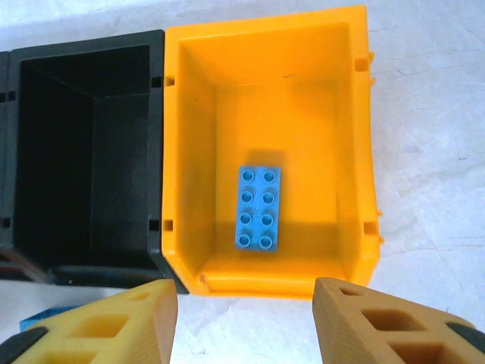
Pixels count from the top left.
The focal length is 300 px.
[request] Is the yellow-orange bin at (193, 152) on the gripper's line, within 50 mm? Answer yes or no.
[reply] Yes
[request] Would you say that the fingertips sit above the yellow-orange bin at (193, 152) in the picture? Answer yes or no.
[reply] No
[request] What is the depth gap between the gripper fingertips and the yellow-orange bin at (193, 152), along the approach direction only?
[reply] 126 mm
